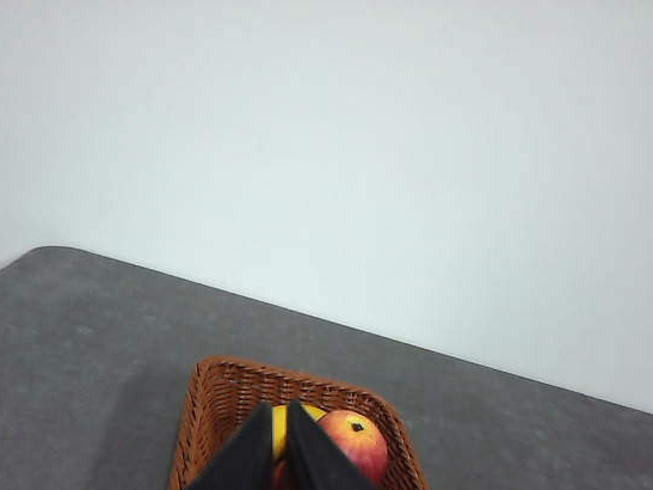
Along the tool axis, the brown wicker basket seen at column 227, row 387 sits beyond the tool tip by 0.330 m.
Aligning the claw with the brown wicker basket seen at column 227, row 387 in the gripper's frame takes 0.049 m to the left and 0.190 m down.
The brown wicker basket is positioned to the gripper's left.
